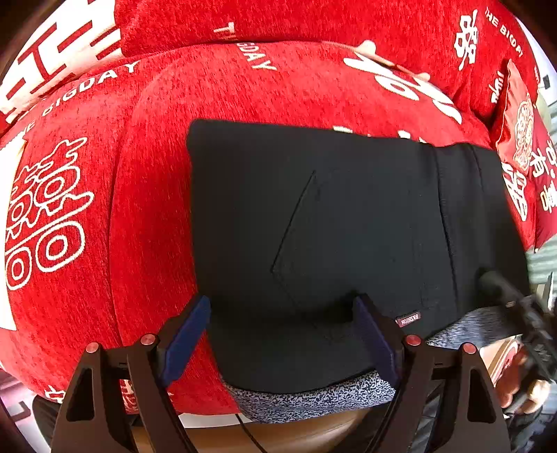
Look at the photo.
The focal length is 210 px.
(1) Camera distance of the spot at column 107, row 242?
Solution: 15.9 cm
(2) Tell me the distance between the spot at column 184, row 390 and the spot at column 138, row 152.
Solution: 23.9 cm
(3) The spot at column 177, row 259 and the red cover @ column 150, row 195: distance?
Solution: 6.5 cm
